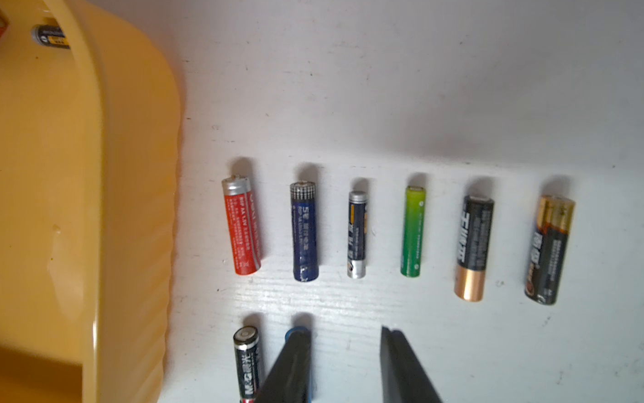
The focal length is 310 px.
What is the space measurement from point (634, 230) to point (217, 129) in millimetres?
215

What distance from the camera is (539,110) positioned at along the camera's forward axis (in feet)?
0.45

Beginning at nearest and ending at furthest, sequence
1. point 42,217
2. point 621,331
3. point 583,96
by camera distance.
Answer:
1. point 583,96
2. point 621,331
3. point 42,217

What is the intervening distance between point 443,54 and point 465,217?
7.4 centimetres

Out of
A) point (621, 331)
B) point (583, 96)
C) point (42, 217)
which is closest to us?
point (583, 96)

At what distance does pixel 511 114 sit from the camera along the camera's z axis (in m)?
0.14

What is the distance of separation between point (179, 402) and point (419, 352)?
0.492ft

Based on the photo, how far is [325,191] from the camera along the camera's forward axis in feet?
0.53

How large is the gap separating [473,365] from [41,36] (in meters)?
0.27

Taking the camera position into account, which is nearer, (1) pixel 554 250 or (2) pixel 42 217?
(1) pixel 554 250

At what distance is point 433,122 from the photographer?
0.14m

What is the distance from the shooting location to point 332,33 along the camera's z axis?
142mm

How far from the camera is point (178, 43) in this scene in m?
0.15

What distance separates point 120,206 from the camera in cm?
11.5

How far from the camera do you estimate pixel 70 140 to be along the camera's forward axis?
17.1cm

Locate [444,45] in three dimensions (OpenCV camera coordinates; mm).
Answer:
(58, -69, 136)

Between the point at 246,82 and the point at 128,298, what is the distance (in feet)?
0.34

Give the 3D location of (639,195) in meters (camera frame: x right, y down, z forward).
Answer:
(0.154, -0.003, 0.139)

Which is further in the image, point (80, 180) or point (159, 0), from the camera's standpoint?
point (80, 180)

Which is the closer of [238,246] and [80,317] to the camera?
[238,246]

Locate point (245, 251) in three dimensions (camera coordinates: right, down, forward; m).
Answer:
(-0.038, 0.023, 0.162)

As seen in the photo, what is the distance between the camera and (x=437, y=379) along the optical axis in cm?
17.8
